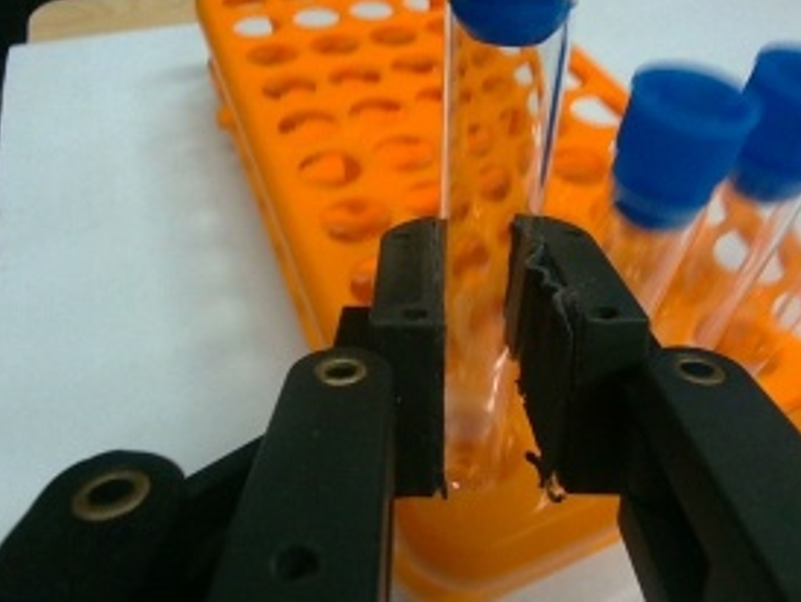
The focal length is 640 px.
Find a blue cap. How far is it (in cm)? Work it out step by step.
Pixel: (691, 118)
Edge pixels: (623, 119), (722, 176)
Span in pixels = √((722 - 623)² + (176 - 119)²) = 114 px
True span ≈ 1.5 cm
Distance from the camera = focal length · true span / span in pixels = 640 · 1.5 / 114 = 8.4 cm
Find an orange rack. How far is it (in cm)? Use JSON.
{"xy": [323, 36], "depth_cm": 23.3}
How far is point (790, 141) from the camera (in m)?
0.087
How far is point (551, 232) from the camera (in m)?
0.096
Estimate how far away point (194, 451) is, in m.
0.170
